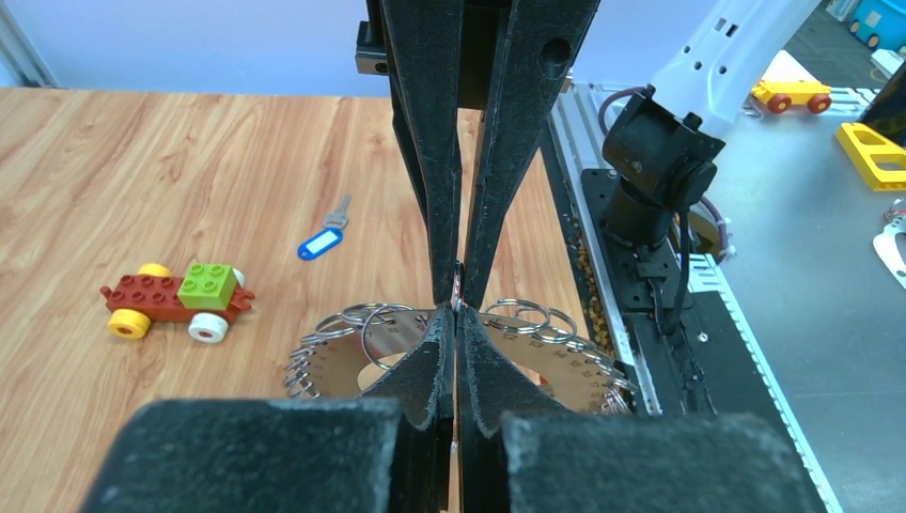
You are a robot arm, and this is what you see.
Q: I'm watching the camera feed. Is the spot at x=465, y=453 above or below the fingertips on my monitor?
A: In the photo, the spot at x=465, y=453 is below the fingertips.
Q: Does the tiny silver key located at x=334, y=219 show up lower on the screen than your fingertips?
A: No.
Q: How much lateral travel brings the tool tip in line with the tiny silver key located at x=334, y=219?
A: The TCP must translate sideways to align with the tiny silver key located at x=334, y=219, by 130 mm to the left.
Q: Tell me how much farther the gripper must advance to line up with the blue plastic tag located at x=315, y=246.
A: The blue plastic tag located at x=315, y=246 lies ahead of the gripper tips, along the gripper axis, by 214 mm.
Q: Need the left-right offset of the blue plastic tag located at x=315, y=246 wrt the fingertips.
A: To be in line with the blue plastic tag located at x=315, y=246, the fingertips should slide 142 mm to the left.
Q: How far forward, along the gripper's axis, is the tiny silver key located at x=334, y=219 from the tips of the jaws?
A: The tiny silver key located at x=334, y=219 lies ahead of the gripper tips, along the gripper axis, by 252 mm.
